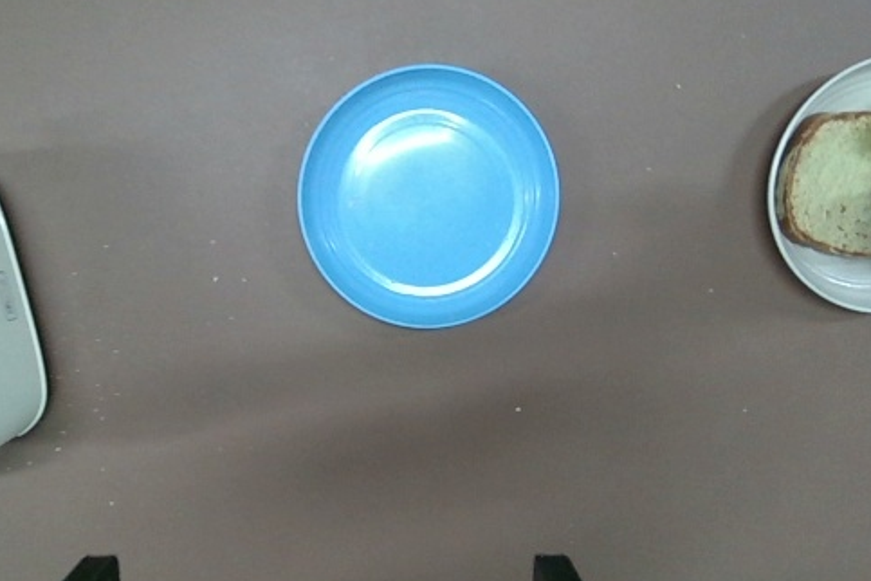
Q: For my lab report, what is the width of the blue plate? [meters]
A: 0.198 meters.
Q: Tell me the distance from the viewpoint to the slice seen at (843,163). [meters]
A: 0.533 meters.
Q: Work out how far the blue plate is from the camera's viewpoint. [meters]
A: 0.545 meters.
